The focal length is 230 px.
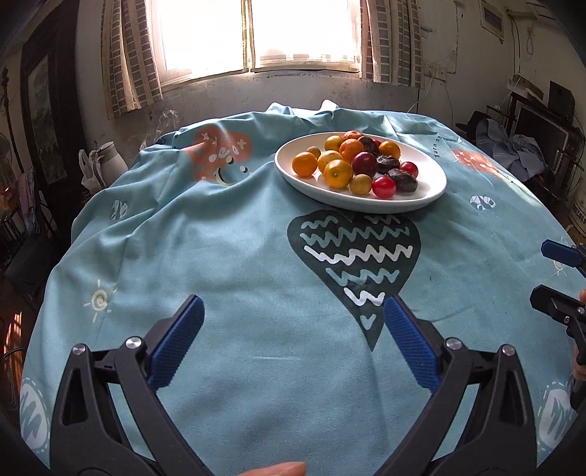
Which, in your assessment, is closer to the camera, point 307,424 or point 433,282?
point 307,424

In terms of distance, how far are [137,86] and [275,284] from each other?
119.1 cm

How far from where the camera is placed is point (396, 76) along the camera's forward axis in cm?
75.3

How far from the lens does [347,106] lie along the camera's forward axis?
3.377ft

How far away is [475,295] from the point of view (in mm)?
162

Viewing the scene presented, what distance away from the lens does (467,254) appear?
0.638ft

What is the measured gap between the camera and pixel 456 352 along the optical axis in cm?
5.6

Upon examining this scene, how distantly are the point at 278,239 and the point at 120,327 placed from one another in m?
0.183

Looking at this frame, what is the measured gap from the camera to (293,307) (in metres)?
0.175

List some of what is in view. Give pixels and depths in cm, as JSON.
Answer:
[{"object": "light blue patterned tablecloth", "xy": [227, 256], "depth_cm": 20.9}, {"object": "white jug", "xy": [110, 159], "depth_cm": 65.7}, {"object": "white oval plate", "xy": [432, 183], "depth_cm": 27.5}]

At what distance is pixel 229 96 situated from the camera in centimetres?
94.8

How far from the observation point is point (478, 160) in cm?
37.0

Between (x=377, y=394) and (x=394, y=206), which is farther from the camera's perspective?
(x=394, y=206)

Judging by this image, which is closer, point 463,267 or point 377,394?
point 377,394

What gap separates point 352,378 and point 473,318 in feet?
0.417

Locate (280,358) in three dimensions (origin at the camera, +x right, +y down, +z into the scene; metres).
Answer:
(-0.009, 0.090, 0.143)

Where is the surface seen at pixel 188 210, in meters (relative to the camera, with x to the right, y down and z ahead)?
(-0.127, -0.026, 0.250)

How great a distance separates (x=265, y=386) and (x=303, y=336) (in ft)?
0.156
